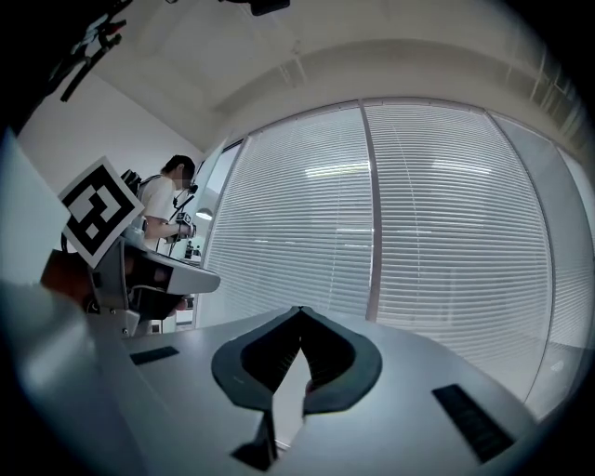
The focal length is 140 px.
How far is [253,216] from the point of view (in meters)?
0.844

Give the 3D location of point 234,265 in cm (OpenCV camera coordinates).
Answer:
(-38.1, 17.4, 78.4)

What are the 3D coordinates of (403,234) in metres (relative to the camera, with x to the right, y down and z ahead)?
(0.413, -0.006, 0.475)

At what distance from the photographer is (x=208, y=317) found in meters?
0.755

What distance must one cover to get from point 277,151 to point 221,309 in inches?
45.85

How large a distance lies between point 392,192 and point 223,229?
1.044 meters

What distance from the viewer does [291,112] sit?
3.453 feet

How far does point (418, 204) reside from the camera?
0.477 meters

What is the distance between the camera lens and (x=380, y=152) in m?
0.619

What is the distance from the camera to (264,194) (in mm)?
865

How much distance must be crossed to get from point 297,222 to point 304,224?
0.039 m

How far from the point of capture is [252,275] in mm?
710

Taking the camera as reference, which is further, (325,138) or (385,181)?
(325,138)

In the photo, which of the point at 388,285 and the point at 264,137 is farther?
the point at 264,137

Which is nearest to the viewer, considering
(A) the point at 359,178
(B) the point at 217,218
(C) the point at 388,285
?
(C) the point at 388,285

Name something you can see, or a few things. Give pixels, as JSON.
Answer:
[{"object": "blinds", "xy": [447, 233]}]

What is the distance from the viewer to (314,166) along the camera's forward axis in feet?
2.528

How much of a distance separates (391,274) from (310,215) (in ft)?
1.442
